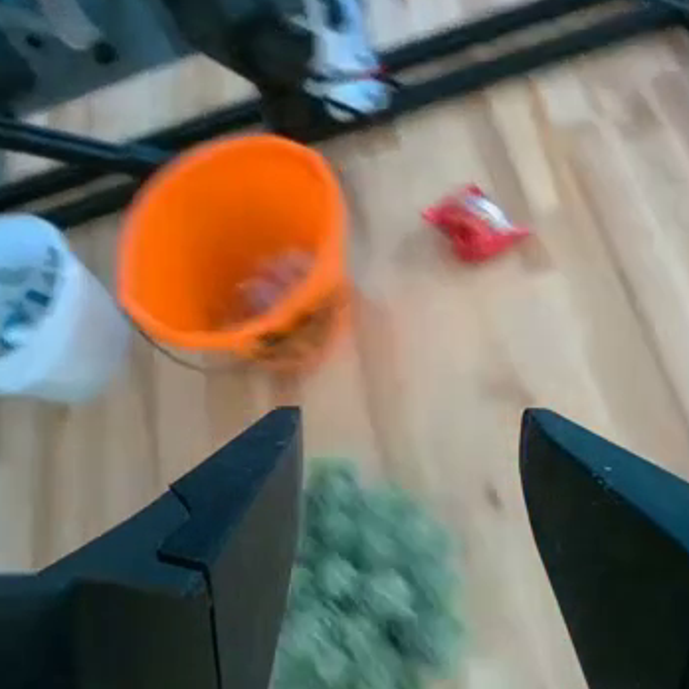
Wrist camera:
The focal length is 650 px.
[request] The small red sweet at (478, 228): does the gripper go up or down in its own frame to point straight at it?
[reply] It's down in the gripper's frame.
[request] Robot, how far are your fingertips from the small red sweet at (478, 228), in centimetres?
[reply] I'd put it at 42.7 cm.
